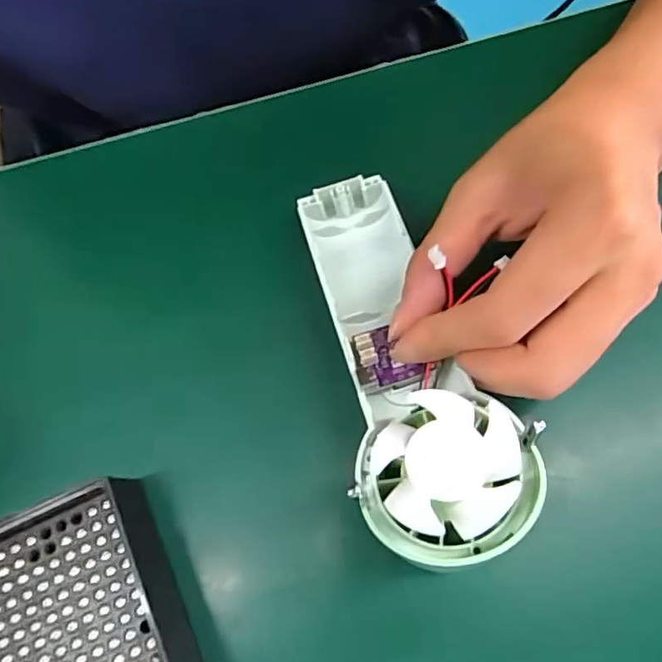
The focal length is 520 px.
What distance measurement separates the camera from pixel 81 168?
339mm

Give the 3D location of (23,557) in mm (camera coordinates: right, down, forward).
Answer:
(-113, 87, 209)

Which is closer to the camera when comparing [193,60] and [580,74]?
[580,74]

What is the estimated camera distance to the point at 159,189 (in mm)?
350

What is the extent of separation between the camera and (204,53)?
0.291 m

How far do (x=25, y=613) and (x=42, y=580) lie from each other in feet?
0.039

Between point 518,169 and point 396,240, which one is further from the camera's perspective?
point 396,240

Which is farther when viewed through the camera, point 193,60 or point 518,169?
point 193,60

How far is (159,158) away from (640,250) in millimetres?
288

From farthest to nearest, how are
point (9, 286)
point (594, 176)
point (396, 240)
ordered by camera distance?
1. point (9, 286)
2. point (396, 240)
3. point (594, 176)

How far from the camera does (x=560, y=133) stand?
0.568 feet

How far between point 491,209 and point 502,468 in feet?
0.297

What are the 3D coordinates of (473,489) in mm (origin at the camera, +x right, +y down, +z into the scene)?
(46, 50, 152)

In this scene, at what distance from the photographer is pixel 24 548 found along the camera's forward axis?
0.210 metres

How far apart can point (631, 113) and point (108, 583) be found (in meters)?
0.265

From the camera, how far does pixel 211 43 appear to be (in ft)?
0.946

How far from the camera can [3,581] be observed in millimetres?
207

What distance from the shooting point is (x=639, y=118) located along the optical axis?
188mm

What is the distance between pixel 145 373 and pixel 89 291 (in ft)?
0.192

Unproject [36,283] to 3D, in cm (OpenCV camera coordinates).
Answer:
(-16.5, -2.5, 33.4)

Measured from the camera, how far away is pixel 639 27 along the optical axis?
0.686ft

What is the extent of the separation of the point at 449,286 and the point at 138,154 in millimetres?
237

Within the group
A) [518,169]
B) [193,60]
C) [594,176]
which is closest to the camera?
[594,176]
